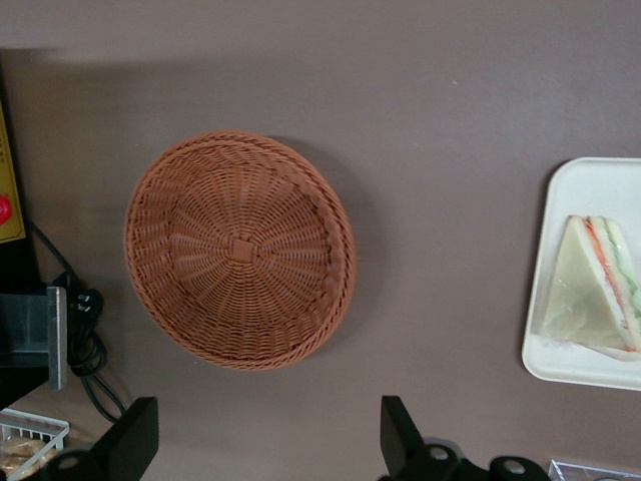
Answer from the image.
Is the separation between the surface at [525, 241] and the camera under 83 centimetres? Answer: yes
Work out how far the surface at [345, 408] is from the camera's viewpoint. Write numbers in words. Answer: fifty-four centimetres
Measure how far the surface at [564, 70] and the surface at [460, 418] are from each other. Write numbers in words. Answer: forty-three centimetres
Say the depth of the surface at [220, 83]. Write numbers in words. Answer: forty-seven centimetres
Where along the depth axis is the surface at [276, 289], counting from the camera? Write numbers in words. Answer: fifty-one centimetres
